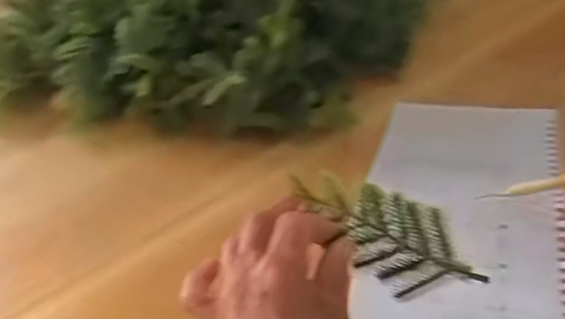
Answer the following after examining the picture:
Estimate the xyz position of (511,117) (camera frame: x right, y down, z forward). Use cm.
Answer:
(19.4, -3.6, 46.3)

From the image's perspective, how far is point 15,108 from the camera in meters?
0.571

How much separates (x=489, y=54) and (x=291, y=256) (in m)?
0.362

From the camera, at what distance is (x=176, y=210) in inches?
17.19

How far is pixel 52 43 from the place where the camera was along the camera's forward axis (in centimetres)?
56.9

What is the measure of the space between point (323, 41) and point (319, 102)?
3.00 inches

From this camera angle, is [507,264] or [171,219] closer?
[507,264]

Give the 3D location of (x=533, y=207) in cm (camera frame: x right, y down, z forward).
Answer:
(18.0, 3.5, 39.1)

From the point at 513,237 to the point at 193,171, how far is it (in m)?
0.255

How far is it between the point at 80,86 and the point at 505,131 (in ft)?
1.248

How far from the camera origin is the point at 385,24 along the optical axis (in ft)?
1.679

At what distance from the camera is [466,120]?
46.8 centimetres

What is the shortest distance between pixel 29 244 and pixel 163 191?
0.367 ft

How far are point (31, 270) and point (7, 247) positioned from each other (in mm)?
35

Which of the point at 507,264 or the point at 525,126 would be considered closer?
the point at 507,264

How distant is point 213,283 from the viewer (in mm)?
317

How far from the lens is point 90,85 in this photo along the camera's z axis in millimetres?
500

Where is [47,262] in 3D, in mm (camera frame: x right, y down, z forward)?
(-182, 80, 420)

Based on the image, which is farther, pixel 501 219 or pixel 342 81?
pixel 342 81

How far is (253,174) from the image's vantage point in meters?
0.459

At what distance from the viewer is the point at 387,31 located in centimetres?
51.9

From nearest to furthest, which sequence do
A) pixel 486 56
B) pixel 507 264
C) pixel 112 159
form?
pixel 507 264
pixel 112 159
pixel 486 56

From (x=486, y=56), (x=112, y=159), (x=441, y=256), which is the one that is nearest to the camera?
(x=441, y=256)
